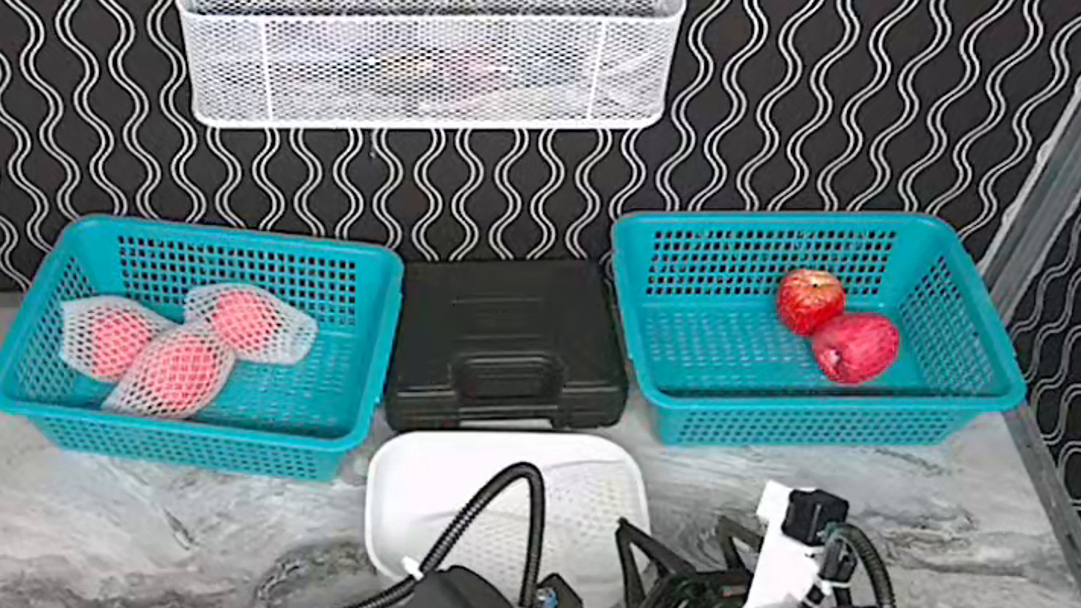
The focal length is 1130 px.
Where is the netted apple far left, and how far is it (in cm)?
(102, 332), 109.9 cm
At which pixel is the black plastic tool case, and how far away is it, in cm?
(481, 345), 111.4 cm
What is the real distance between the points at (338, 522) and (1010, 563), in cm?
61.0
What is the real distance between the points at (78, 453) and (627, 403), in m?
0.53
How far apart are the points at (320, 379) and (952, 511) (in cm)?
62.1
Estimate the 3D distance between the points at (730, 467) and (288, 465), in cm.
42.0
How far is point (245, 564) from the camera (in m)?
1.04
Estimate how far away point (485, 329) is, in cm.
111.6
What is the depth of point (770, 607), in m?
0.76
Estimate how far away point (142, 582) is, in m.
1.02
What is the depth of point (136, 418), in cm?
106.1
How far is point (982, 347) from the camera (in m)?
1.06
